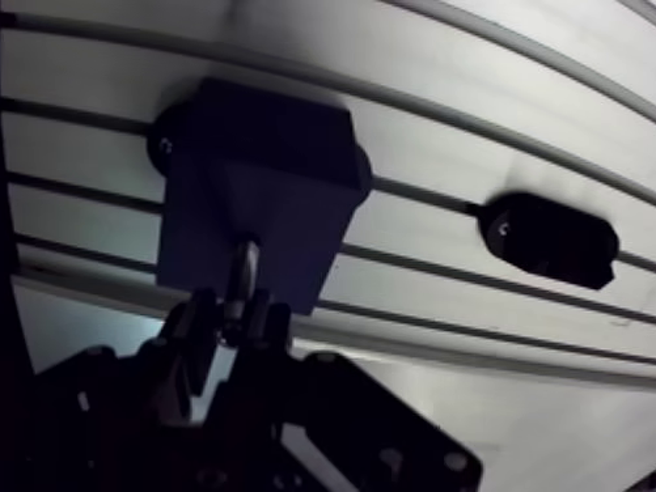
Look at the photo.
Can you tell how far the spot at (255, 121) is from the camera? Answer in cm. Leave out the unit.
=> 20.8
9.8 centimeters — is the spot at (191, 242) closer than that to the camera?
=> no
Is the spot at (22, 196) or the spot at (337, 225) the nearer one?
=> spot at (337, 225)
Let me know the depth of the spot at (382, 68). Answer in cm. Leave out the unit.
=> 22.8
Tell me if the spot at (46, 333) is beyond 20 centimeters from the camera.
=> yes
